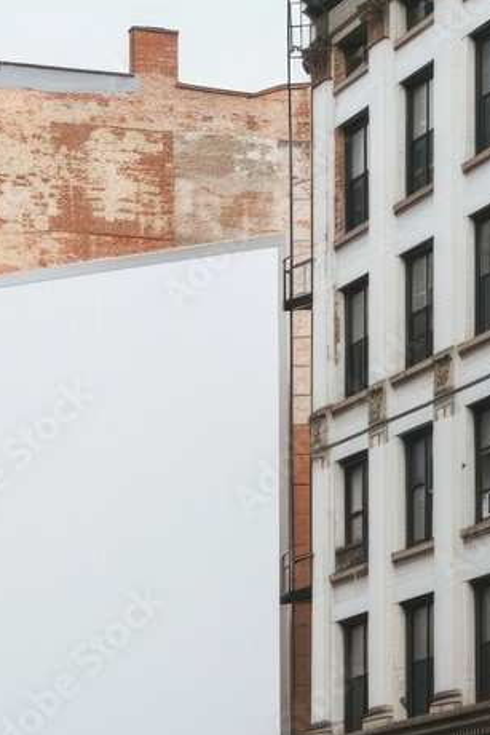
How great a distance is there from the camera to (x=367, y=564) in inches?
1939

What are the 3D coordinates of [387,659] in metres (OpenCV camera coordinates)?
(2.61, 5.34, 47.58)

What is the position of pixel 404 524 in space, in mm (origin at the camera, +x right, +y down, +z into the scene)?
(2942, 2899, 47953)

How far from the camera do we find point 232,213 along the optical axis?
249 feet

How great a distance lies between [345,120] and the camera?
51535 millimetres

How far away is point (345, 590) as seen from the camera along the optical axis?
50.4 metres

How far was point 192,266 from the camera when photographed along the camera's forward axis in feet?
223

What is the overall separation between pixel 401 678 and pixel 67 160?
3084 centimetres

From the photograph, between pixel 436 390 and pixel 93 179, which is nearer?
pixel 436 390

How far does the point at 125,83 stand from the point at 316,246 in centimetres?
2422

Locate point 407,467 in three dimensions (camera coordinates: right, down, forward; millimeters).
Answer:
(3008, 1846, 48127)

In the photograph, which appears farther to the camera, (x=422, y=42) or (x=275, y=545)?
(x=275, y=545)

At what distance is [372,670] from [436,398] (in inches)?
216

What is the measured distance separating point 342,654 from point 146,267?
21.2 metres

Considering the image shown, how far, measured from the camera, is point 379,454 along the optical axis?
48.8 metres

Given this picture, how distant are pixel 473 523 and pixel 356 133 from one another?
9938 millimetres

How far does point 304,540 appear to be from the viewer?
214 ft

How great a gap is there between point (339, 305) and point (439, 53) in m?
6.15

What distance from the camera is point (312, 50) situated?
173ft

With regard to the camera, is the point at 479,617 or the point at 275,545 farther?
the point at 275,545

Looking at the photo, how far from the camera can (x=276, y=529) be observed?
65.7 meters
